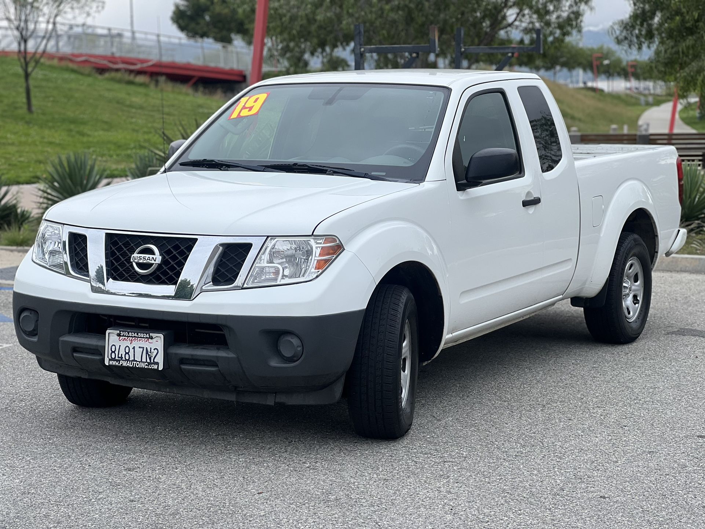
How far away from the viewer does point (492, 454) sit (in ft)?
15.8

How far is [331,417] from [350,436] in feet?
1.19

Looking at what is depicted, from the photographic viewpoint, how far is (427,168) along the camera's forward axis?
5.30m

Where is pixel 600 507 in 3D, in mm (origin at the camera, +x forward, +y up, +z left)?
(4113, -1000, -1023)

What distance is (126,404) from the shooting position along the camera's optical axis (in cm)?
568

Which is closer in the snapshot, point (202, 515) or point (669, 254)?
point (202, 515)

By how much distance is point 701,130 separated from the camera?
5844cm

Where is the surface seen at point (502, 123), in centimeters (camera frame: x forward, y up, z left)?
(612, 86, -92)

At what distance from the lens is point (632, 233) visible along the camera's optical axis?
738 centimetres

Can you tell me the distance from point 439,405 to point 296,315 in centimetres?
161

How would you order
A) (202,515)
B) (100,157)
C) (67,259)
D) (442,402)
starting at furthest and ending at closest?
1. (100,157)
2. (442,402)
3. (67,259)
4. (202,515)

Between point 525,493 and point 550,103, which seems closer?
point 525,493

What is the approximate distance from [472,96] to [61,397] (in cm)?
301

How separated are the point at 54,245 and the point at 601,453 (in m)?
2.88

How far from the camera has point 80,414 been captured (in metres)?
5.51

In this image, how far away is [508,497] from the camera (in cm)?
422

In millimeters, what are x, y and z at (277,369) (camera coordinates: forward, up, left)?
(4480, -472, 337)

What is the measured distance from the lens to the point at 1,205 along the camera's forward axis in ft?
44.2

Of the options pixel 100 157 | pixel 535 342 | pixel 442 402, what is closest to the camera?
pixel 442 402

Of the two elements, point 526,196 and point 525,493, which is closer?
point 525,493

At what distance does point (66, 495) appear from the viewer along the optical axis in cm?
426

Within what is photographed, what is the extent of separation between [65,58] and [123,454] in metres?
48.3

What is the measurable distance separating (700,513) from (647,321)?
434 centimetres
